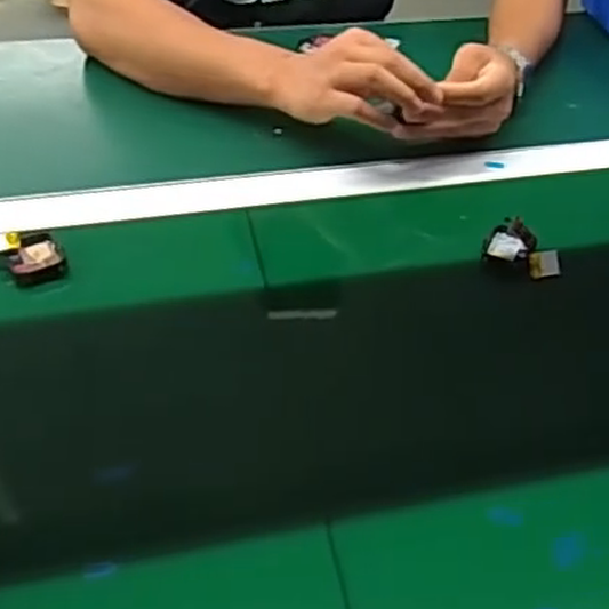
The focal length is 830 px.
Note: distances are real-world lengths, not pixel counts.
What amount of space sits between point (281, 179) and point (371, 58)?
5.04 inches

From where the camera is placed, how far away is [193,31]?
77.0 centimetres

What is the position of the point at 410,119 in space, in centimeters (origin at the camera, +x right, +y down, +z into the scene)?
(9.0, -15.3, 67.7)

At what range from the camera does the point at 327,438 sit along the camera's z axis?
1.141 m

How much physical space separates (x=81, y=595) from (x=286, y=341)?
673 mm

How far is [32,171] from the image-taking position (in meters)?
0.834

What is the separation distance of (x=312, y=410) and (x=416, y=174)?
1.615 feet

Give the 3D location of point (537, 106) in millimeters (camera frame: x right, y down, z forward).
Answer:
(238, -201, 817)

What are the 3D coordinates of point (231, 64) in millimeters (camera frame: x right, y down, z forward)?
(-60, -212, 751)

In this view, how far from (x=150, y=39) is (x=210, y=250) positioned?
0.790ft

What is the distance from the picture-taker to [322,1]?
1029 millimetres

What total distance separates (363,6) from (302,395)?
510 mm

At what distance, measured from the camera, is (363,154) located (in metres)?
0.785

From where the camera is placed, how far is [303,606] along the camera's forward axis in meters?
0.430

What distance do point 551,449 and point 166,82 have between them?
974mm

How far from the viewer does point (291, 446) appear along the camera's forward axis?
3.662 feet

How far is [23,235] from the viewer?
2.111ft

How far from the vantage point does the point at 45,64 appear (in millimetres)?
869
